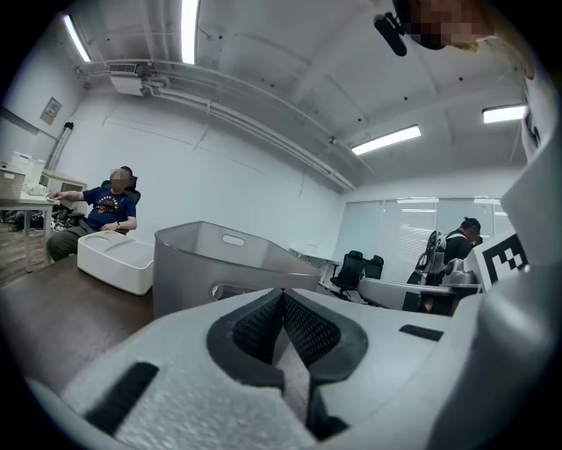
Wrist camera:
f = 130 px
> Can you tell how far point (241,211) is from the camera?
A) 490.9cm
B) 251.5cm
B
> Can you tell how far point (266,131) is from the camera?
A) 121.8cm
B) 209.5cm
B
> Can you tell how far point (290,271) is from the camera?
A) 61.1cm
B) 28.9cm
B
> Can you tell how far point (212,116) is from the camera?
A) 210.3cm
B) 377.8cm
A
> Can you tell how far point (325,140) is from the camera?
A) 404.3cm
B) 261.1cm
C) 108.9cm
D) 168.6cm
B
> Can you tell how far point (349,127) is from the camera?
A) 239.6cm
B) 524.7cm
A
